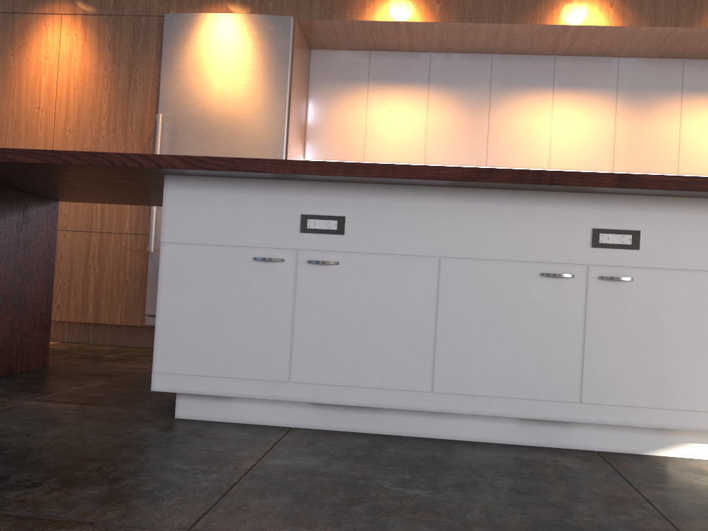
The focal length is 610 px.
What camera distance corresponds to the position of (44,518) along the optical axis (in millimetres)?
1310

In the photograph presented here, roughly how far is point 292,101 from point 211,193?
2.41 meters

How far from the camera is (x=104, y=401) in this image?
2543mm

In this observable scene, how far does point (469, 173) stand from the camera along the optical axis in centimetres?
207

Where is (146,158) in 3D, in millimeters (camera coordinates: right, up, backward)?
(-822, 424, -2158)

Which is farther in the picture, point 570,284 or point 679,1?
point 679,1

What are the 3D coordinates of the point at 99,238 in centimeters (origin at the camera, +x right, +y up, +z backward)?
(-206, 29, -449)

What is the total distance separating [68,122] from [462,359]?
3795 mm

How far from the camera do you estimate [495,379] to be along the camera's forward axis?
216cm

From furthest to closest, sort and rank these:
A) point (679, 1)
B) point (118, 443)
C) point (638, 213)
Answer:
1. point (679, 1)
2. point (638, 213)
3. point (118, 443)

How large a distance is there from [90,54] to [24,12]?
24.1 inches

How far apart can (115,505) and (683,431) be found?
184 centimetres

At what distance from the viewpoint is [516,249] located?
2164mm

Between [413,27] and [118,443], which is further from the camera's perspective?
[413,27]

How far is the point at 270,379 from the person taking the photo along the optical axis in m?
2.23

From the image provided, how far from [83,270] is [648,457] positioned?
3.97m

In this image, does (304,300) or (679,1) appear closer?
(304,300)

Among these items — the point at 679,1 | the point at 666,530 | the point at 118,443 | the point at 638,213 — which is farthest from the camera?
the point at 679,1

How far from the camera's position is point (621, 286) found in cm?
213

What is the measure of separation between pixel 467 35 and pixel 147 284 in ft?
9.73

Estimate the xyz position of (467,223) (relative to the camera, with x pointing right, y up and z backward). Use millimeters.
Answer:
(312, 197, -2180)

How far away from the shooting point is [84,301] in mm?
4492

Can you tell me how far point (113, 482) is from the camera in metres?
1.56
